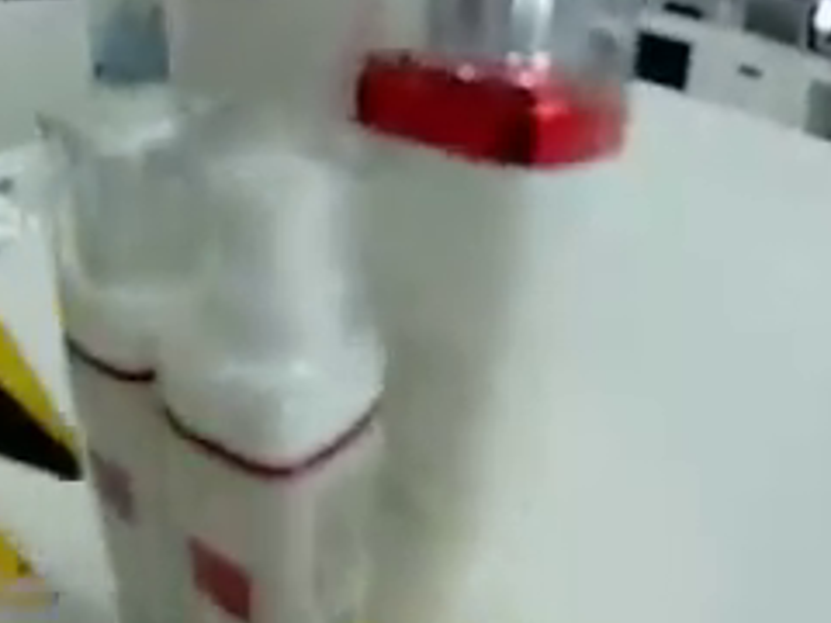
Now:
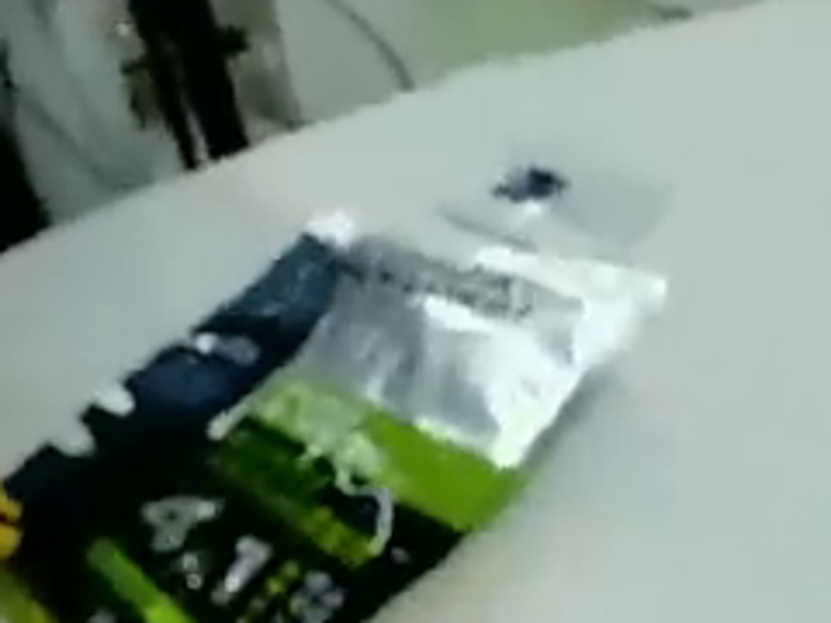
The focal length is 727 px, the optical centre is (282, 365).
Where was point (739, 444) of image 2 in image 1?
[38, 261]
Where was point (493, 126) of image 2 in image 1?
[2, 171]
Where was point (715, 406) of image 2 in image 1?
[34, 251]
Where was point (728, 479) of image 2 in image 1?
[26, 270]
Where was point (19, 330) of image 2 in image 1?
out of view
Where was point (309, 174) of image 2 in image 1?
out of view
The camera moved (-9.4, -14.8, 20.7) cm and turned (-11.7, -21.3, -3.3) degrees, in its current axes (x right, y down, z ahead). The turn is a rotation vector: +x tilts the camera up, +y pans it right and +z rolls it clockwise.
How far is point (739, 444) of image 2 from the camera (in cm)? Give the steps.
In image 1: (38, 261)
Lens distortion: too large to triangulate
Depth by eye ≈ 14.7 cm
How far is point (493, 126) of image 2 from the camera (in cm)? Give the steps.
In image 1: (2, 171)
Lens distortion: too large to triangulate
Depth by eye ≈ 27.4 cm
